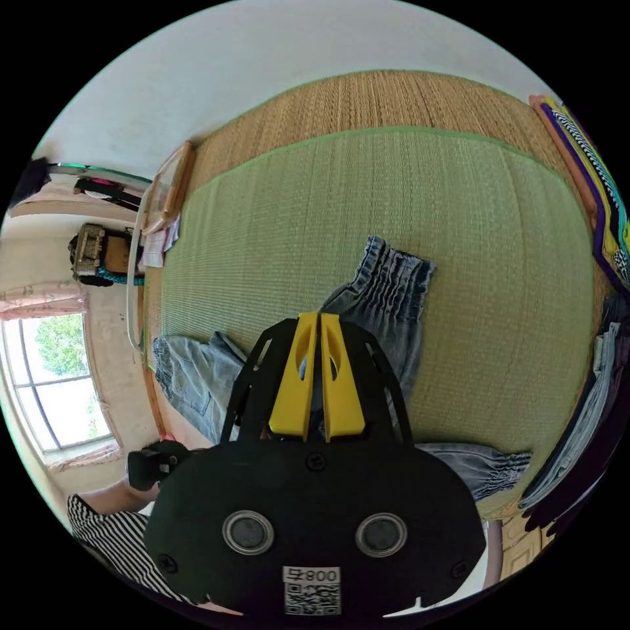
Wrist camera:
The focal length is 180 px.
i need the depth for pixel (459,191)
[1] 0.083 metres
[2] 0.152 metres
[2]
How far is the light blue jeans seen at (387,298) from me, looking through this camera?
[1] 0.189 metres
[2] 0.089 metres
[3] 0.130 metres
[1]
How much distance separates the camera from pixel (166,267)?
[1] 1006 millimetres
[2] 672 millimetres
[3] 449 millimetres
[3]
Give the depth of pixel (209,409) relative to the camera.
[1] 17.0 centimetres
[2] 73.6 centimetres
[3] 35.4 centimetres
[3]
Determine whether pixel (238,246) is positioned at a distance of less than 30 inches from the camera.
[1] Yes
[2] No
[1]
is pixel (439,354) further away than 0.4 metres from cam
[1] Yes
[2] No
[2]
